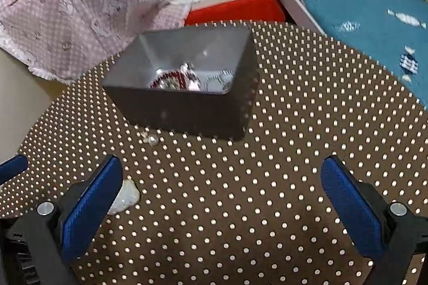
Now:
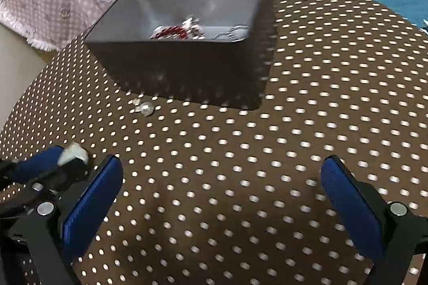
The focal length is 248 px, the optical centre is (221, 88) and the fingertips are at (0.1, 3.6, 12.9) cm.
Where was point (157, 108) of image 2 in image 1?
[161, 139]
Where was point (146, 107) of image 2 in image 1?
[152, 139]
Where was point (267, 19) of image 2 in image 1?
[250, 67]
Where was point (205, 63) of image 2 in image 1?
[200, 106]
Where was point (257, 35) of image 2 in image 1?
[241, 81]
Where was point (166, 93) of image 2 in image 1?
[168, 128]
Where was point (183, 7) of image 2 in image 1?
[180, 54]
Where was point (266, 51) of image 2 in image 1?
[249, 93]
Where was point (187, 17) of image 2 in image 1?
[184, 62]
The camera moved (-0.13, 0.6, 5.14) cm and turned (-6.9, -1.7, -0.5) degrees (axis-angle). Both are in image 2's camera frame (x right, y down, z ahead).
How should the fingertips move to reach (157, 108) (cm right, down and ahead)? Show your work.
Match in image 1: (161, 139)
Lens distortion: small
Without the rotation = (161, 139) rotated by (6.9, 1.7, 0.5) degrees = (169, 108)
Parallax in x = 169 - 157 = 12 px
Pixels from centre = 169 - 221 = -52 px
Depth = (focal length * move right - pixels from centre * move ahead) / parallax = (248 * (-0.13) - (-52) * 5.14) / 12 = (-32.24 - (-267.28)) / 12 = 235.04 / 12 = 19.6 cm
Right of the camera = (x - centre x) * depth / focal length = (157 - 221) * 19.6 / 248 = -5.1 cm
Down from the camera = (y - centre y) * depth / focal length = (108 - 88) * 19.6 / 248 = 1.6 cm
From the fingertips = (right, down, depth) - fingertips = (-5.1, 1.6, 19.6) - (0.1, 3.6, 12.9) = (-5.2, -2.0, 6.7) cm
Is that point where the fingertips would close? no
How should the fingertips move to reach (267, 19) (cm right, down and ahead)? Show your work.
Match in image 1: (250, 67)
Lens distortion: too large to triangulate
Depth by eye: about 17.6 cm
Right of the camera: about 3.4 cm
Down from the camera: about -5.1 cm
From the fingertips = (right, down, depth) - fingertips = (3.4, -5.1, 17.6) - (0.1, 3.6, 12.9) = (3.3, -8.7, 4.7) cm
Is that point where the fingertips would close? no
